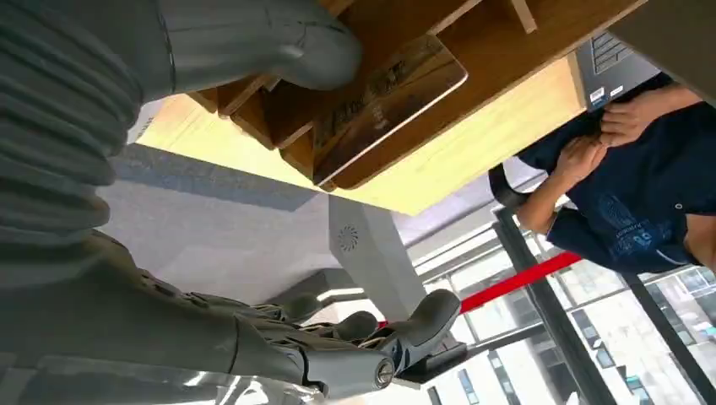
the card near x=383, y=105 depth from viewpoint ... 11.3 centimetres
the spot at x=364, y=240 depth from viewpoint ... 139.8 centimetres
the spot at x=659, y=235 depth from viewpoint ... 72.9 centimetres
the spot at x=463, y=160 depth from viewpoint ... 49.4 centimetres
